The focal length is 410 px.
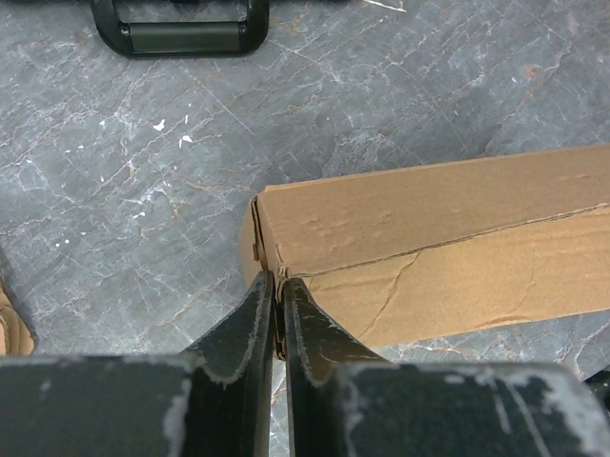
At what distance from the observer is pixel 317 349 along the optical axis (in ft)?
0.265

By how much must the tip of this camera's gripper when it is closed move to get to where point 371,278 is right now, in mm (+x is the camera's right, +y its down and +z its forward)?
(36, 1, 18)

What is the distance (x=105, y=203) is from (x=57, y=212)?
0.037 meters

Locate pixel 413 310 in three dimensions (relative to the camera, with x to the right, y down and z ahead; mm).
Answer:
(44, 34, 170)

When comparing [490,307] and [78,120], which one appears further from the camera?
[78,120]

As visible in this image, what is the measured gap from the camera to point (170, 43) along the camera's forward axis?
33.2 centimetres

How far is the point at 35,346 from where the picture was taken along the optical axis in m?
0.293

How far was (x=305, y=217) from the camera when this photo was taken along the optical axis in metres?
0.150

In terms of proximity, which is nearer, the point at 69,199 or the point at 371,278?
the point at 371,278

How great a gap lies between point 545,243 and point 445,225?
0.056m

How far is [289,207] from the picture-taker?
0.504ft

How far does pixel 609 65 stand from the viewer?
425 millimetres

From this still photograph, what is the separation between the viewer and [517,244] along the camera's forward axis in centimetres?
17.8

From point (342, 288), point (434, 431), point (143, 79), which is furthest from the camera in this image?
point (143, 79)

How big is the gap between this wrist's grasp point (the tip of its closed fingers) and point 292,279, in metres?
0.017

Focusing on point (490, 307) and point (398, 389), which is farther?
point (490, 307)

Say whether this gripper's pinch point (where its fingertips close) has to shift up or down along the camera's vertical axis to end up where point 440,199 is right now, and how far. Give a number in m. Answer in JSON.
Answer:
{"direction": "up", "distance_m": 0.031}

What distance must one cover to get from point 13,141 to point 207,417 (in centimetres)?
36.6

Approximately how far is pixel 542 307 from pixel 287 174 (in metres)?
0.220

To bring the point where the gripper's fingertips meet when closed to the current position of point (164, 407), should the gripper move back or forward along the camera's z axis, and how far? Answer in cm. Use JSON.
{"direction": "back", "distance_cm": 11.8}

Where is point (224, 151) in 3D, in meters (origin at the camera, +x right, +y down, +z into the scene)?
(-0.068, -0.064, 0.342)

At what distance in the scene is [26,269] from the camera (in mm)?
301

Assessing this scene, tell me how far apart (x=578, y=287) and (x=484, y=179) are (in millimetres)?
62

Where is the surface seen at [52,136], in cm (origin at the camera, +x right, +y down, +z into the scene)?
(-20.4, -7.4, 32.1)

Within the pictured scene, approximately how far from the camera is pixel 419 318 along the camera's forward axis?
6.70 inches

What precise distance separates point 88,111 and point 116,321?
6.78 inches

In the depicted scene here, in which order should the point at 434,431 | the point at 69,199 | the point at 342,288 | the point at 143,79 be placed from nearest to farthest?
1. the point at 434,431
2. the point at 342,288
3. the point at 69,199
4. the point at 143,79
